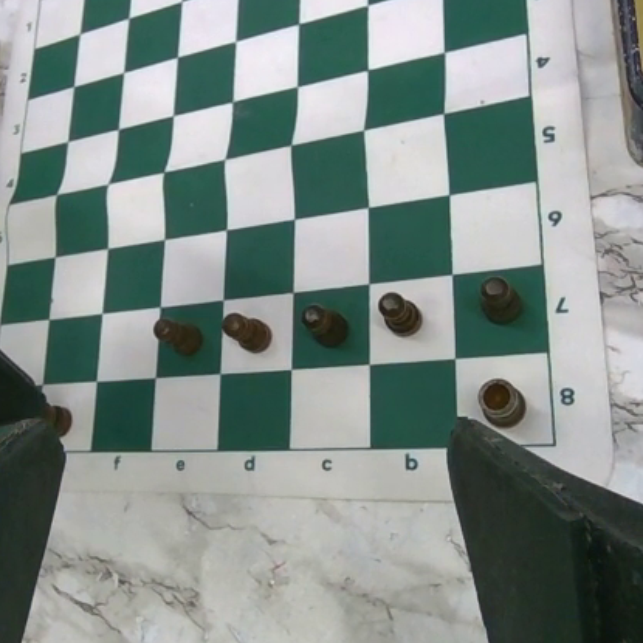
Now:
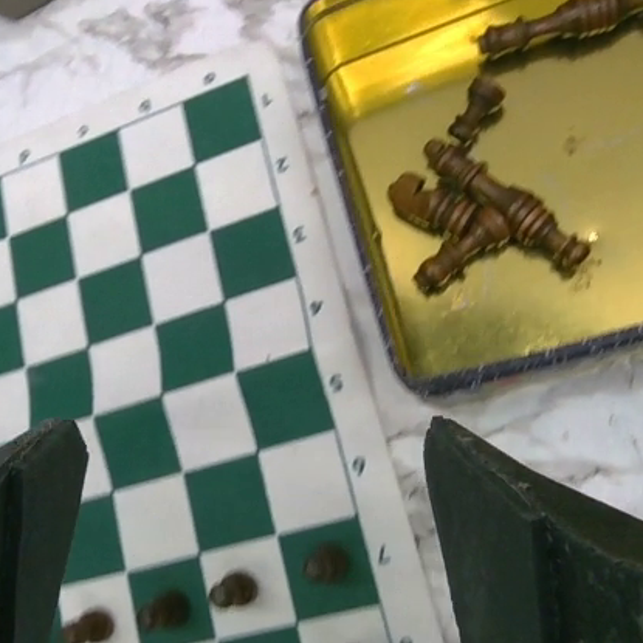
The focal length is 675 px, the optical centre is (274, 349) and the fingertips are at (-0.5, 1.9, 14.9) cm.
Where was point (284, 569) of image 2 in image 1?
[453, 307]
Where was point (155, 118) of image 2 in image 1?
out of view
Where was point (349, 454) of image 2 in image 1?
[546, 207]
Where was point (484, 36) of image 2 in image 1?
out of view
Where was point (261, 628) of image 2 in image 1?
[417, 358]
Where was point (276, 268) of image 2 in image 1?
[507, 24]
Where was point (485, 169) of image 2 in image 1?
out of view
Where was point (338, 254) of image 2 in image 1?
[577, 15]
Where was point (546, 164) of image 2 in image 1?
out of view
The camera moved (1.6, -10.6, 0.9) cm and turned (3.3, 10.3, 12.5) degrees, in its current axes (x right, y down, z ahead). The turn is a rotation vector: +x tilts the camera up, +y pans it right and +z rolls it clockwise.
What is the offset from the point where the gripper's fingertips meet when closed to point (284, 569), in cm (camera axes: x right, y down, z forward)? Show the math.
In image 1: (453, 307)
Lens distortion: small
Corrected for the turn = (453, 307) rotated by (-3.3, -10.3, -12.5) degrees = (320, 323)
Shift in y = 323 - 569 = -246 px
Pixels from centre = 323 - 349 = -26 px
Depth = (focal length * move down - pixels from centre * move ahead) / shift = (675 * (-10.6) - (-26) * 0.9) / (-246) = (-7155 - (-23.4)) / (-246) = -7131.6 / (-246) = 29.0 cm
Right of the camera = (x - centre x) * depth / focal length = (284 - 274) * 29.0 / 675 = 0.4 cm
Down from the camera = (y - centre y) * depth / focal length = (569 - 349) * 29.0 / 675 = 9.5 cm
From the fingertips = (right, down, depth) - fingertips = (0.4, 9.5, 29.0) - (-0.5, 1.9, 14.9) = (0.9, 7.6, 14.1) cm
Would the fingertips close on that exact spot? no
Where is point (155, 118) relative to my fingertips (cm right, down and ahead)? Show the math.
In image 1: out of view, so can't triangulate
Estimated depth ~ 35.0 cm
Right of the camera = (x - centre x) * depth / focal length = (155 - 274) * 35.0 / 675 = -6.2 cm
Down from the camera = (y - centre y) * depth / focal length = (118 - 349) * 35.0 / 675 = -12.0 cm
From the fingertips = (right, down, depth) - fingertips = (-6.2, -12.0, 35.0) - (-0.5, 1.9, 14.9) = (-5.7, -13.9, 20.1) cm
Would the fingertips close on that exact spot? no
